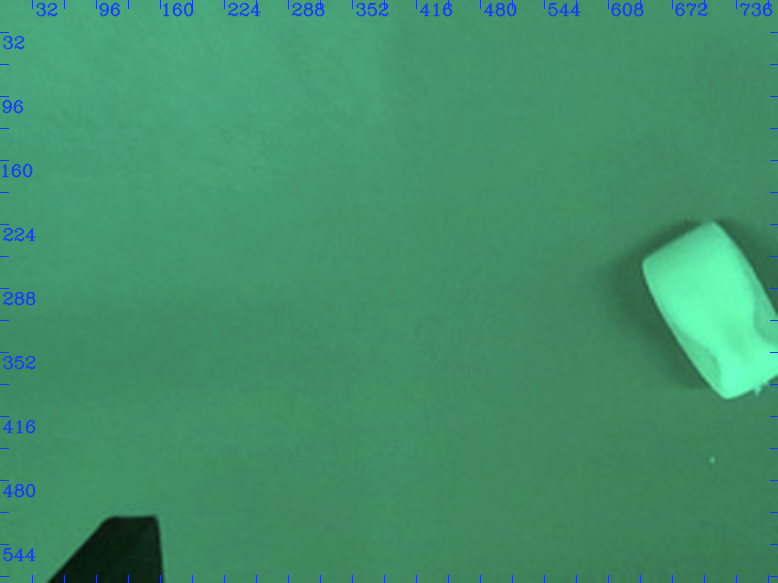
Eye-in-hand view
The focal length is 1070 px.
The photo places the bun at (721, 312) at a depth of 15 inches.
